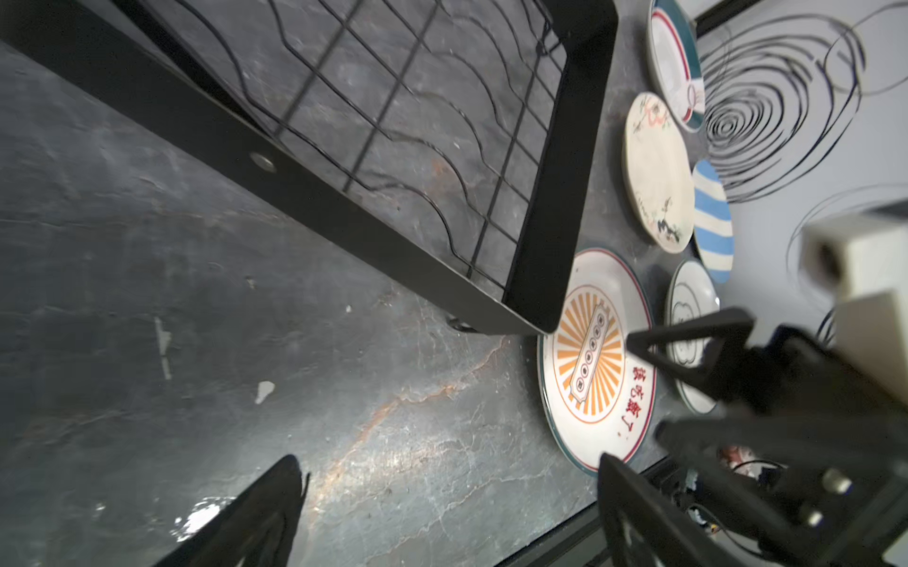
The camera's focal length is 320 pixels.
end effector to the orange-sunburst ceramic plate seen at column 597, row 384 axial:
0.18m
the orange-sunburst ceramic plate seen at column 597, row 384 lateral side:
right
